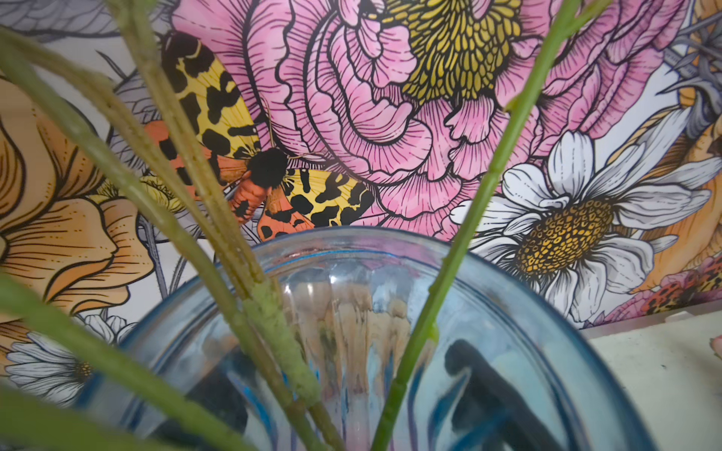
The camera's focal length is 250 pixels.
[request] Quick check: fingertips to the pink flower at (x=384, y=83), along the approach axis, how far, in centimeters?
[reply] 12.5
[request] What left/right and up/down correction puts the pink flower at (x=384, y=83) dead ahead of the jaws, in centimeters?
[reply] 2.4 right, 8.6 up
